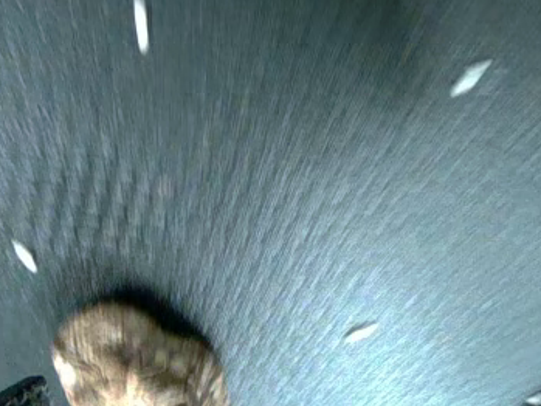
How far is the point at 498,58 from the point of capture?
0.352 feet

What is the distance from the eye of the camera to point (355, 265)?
0.433ft

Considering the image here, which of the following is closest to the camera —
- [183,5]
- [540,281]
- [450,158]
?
[183,5]

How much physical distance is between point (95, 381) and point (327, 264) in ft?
0.213

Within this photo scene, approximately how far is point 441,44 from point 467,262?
61 mm

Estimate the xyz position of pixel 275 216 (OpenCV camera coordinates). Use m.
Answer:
(0.001, 0.003, 0.122)

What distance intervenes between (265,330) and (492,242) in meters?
0.067

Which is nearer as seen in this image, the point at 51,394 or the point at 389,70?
the point at 389,70

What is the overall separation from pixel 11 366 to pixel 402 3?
0.436 ft

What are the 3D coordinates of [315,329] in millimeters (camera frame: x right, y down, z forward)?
(13, 36, 142)

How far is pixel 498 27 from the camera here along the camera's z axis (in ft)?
0.341

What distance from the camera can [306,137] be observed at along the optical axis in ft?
0.370

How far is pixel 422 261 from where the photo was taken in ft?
0.437

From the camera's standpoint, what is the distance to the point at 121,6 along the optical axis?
0.097 m

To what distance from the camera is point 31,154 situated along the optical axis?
109mm

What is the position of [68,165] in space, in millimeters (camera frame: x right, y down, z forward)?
(-43, -8, 111)

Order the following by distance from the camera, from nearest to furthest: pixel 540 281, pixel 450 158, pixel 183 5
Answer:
pixel 183 5 → pixel 450 158 → pixel 540 281

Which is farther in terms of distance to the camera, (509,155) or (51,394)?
(51,394)

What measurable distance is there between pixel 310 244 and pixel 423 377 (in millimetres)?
67

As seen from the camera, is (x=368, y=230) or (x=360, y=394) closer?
(x=368, y=230)

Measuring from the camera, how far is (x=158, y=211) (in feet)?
0.389

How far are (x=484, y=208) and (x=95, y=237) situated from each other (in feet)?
0.316

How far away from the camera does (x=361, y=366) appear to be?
5.94 inches
